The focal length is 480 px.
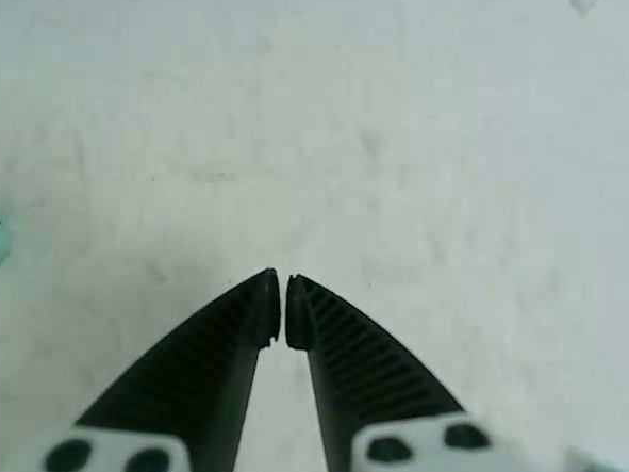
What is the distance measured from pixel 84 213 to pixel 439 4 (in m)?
0.22

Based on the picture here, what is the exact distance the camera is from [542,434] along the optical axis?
0.606 feet

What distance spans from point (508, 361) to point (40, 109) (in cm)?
24.7

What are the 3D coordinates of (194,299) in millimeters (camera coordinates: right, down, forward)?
(-51, 27, 205)

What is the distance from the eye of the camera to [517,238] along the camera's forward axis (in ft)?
0.71

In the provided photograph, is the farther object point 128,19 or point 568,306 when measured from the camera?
point 128,19

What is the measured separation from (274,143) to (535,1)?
17.2 cm

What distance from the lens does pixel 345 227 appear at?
218mm

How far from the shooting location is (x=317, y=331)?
0.12 meters

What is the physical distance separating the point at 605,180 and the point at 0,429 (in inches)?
10.99

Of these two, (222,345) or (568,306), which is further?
(568,306)

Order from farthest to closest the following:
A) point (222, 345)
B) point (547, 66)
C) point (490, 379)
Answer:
point (547, 66) > point (490, 379) > point (222, 345)

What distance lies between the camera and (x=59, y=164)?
22.9 cm

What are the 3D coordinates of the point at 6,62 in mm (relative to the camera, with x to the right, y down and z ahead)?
(-159, -90, 249)

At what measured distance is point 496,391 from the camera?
0.19m

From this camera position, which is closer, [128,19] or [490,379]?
[490,379]

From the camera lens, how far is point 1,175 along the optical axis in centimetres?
22.5

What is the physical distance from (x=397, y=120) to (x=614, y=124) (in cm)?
10.9

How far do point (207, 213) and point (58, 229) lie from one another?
66mm

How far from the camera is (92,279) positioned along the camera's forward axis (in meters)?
0.21

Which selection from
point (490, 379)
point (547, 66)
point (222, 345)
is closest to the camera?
point (222, 345)

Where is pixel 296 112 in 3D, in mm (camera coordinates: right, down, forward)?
(-9, -62, 241)

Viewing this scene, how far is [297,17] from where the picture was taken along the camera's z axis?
265 millimetres
